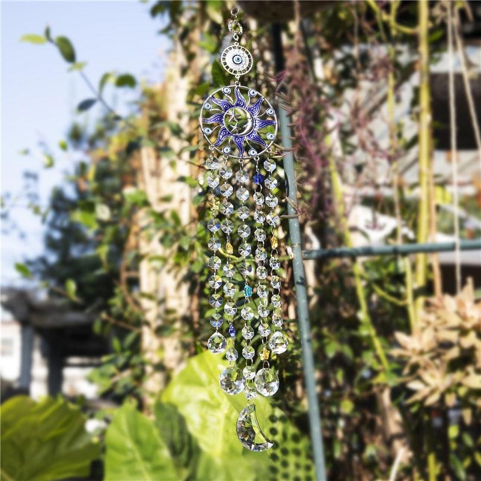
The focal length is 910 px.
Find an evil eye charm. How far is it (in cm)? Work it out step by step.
Pixel: (236, 60)
Endpoints: (222, 52), (251, 68)
Apparent size = √((251 - 222)² + (68 - 52)²) = 33 px
Actual size ≈ 3.6 cm
Distance from the camera = focal length · actual size / apparent size = 910 · 3.6 / 33 = 99.3 cm
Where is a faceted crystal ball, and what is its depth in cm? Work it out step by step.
Pixel: (266, 382)
Endpoints: (265, 367), (267, 395)
Apparent size = √((267 - 265)² + (395 - 367)²) = 28 px
Actual size ≈ 2.9 cm
Distance from the camera = focal length · actual size / apparent size = 910 · 2.9 / 28 = 94.2 cm
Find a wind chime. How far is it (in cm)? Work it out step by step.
Pixel: (257, 269)
Endpoints: (235, 8), (254, 450)
Apparent size = √((254 - 235)² + (450 - 8)²) = 442 px
Actual size ≈ 47.4 cm
Distance from the camera = focal length · actual size / apparent size = 910 · 47.4 / 442 = 97.6 cm
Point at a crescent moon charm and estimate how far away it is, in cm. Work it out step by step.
Pixel: (251, 430)
Endpoints: (242, 409), (260, 451)
Apparent size = √((260 - 242)² + (451 - 409)²) = 46 px
Actual size ≈ 4.7 cm
Distance from the camera = focal length · actual size / apparent size = 910 · 4.7 / 46 = 93.0 cm
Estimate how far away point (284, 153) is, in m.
1.019
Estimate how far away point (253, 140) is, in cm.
98.8
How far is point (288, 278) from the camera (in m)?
1.080
